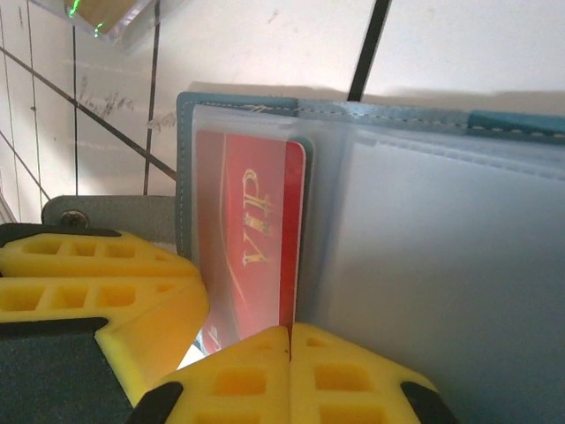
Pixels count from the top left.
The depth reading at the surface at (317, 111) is 8.8 cm.
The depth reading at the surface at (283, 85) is 9.8 cm.
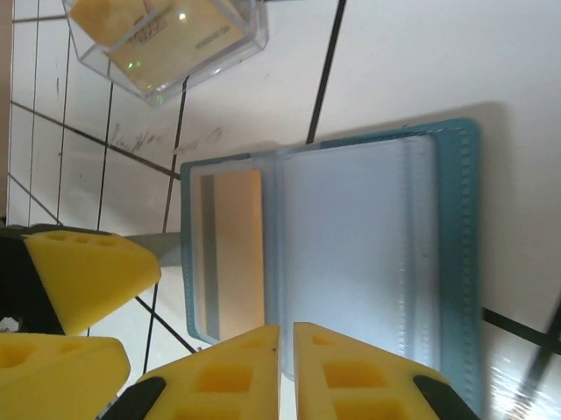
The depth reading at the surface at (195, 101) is 20.0 cm.
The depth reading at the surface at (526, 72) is 9.9 cm.
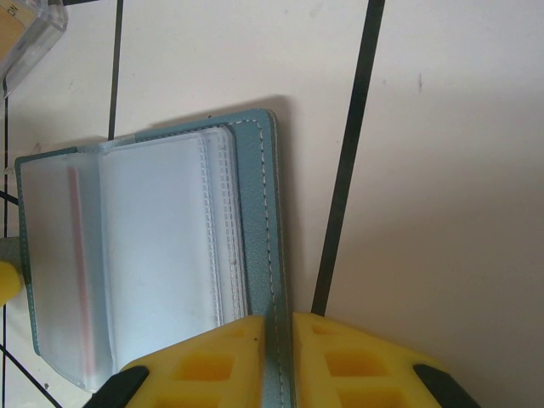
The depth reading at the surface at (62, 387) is 17.2 cm.
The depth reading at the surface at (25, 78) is 16.9 cm.
